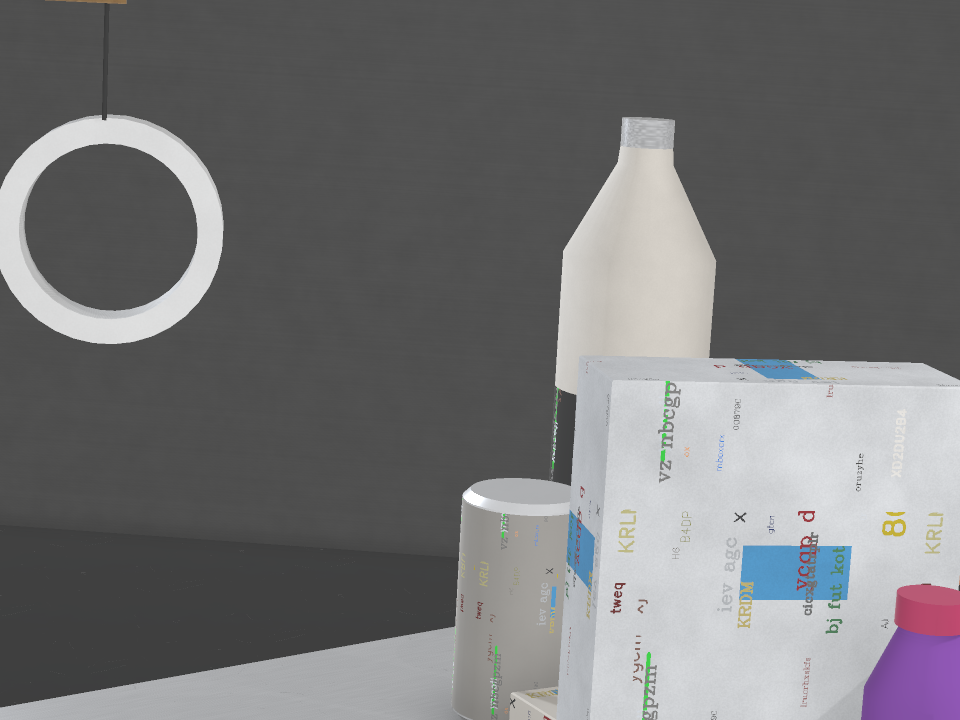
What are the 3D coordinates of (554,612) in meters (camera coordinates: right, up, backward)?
(0.038, -0.129, -1.066)

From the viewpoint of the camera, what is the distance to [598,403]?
89.3 centimetres

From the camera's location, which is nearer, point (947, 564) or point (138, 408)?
point (947, 564)

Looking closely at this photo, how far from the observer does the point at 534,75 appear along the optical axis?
3990 mm

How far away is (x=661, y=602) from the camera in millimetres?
892

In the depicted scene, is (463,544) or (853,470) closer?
(853,470)

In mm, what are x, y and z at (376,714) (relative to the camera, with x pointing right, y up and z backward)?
(-54, -186, -1094)

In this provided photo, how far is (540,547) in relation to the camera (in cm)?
105.6

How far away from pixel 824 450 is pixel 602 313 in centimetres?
28.9

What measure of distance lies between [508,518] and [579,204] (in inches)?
118.12

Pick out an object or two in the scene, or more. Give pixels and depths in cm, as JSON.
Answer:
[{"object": "can", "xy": [509, 593], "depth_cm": 106.0}]

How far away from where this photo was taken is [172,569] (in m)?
3.964

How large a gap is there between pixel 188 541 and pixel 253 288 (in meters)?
0.528

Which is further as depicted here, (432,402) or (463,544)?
(432,402)

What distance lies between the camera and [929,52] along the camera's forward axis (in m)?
3.929

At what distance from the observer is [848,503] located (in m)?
0.900

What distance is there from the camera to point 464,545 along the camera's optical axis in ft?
3.531

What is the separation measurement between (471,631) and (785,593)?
22.4 centimetres
